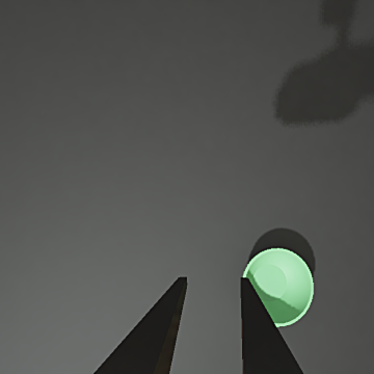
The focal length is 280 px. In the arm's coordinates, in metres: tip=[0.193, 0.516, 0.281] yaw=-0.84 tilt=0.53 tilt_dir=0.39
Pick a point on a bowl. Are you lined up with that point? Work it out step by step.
Bowl: pixel (281, 283)
Spot straight below the gripper: (190, 256)
Offset right in the picture ≈ 0.122 m
Offset up in the picture ≈ -0.035 m
Picture right, in the arm's axes = (cos(yaw), sin(yaw)) = (cos(-0.84), sin(-0.84)) = (0.667, -0.745)
Picture up, in the arm's axes = (-sin(yaw), cos(yaw)) = (0.745, 0.667)
Move = offset right × picture right + offset up × picture up = 0.122 × (0.667, -0.745) + (-0.035) × (0.745, 0.667) = (0.055, -0.114) m
Target = tip + move = (0.193, 0.516) + (0.055, -0.114) = (0.248, 0.402) m
Distance to move = √(0.055² + (-0.114)²) = 0.127 m
Lined up (within 0.02 m)? 0.127 ≥ 0.02, so no
